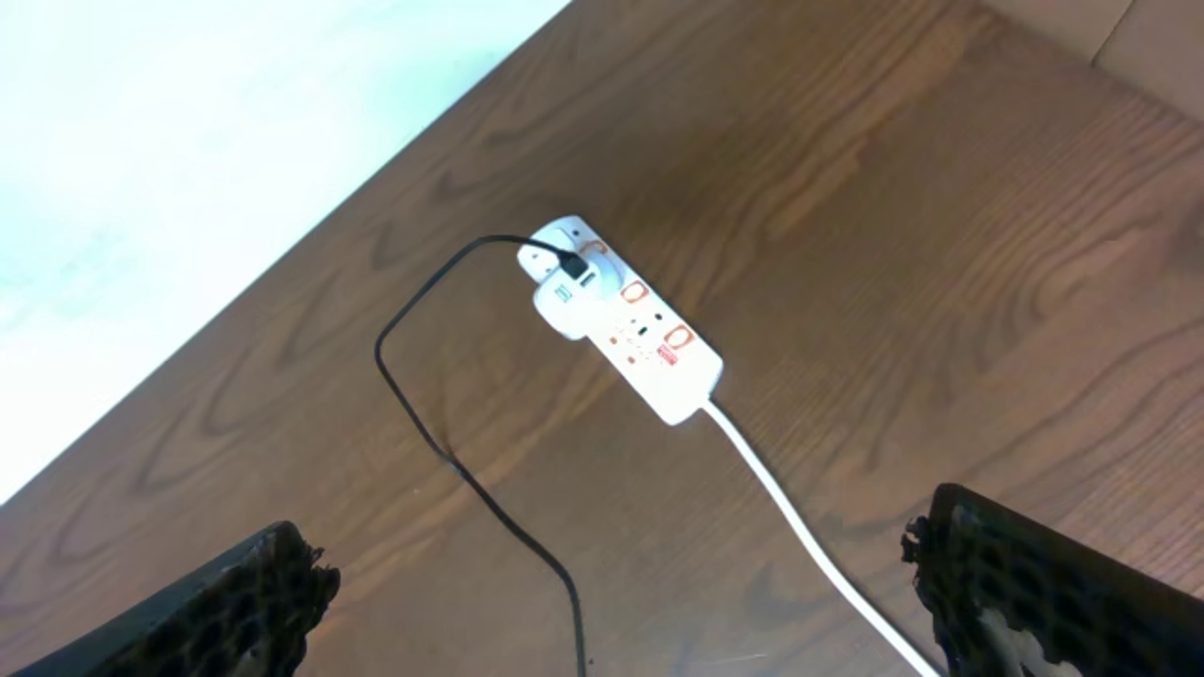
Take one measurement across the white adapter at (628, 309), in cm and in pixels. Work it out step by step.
Real size ≈ 6.3 cm
Opposite edges: (595, 343), (650, 288)
Size in pixels = sqrt((650 - 595)^2 + (343 - 288)^2) = 78 px
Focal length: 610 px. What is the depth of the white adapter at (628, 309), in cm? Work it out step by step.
Depth = focal length * real size / size in pixels = 610 * 6.3 / 78 = 49.3 cm
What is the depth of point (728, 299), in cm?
50.5
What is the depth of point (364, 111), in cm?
59.9
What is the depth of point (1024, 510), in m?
0.405
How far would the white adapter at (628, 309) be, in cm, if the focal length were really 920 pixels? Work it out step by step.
Depth = focal length * real size / size in pixels = 920 * 6.3 / 78 = 74.3 cm
